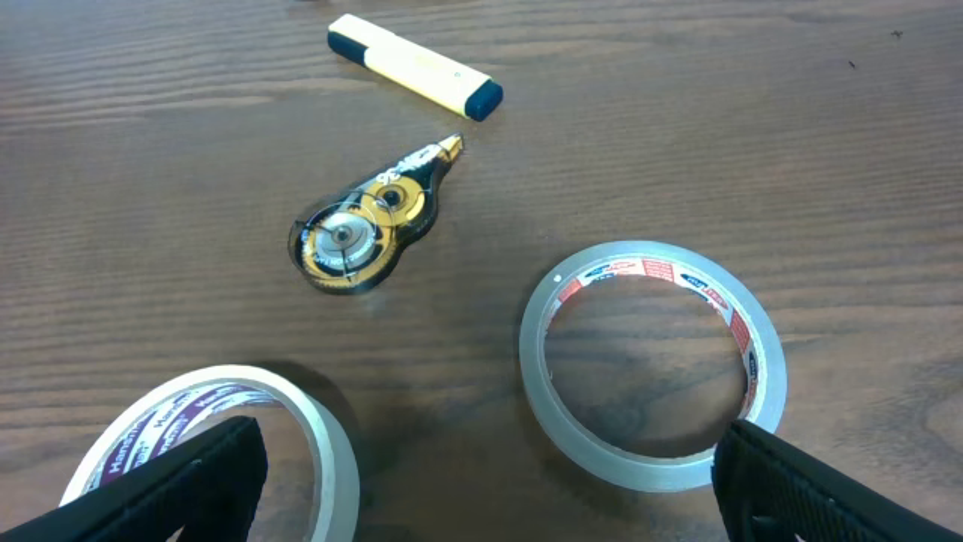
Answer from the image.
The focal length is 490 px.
To get the yellow highlighter located at 443,80 onto the yellow-black correction tape dispenser located at 352,232, is the required image direction down or up?
down
To reach the tape roll located at 647,258, which way would the yellow highlighter located at 443,80 need to slide across the image, right or left?
right
Say left or right: where is the gripper relative to the yellow-black correction tape dispenser located at 352,232 in the picture?
right
Does moving the gripper forward 32 cm result in the fingertips passing the yellow-black correction tape dispenser located at 352,232?
yes
From the yellow highlighter located at 443,80, is the tape roll located at 647,258 down or up in the frame?
down
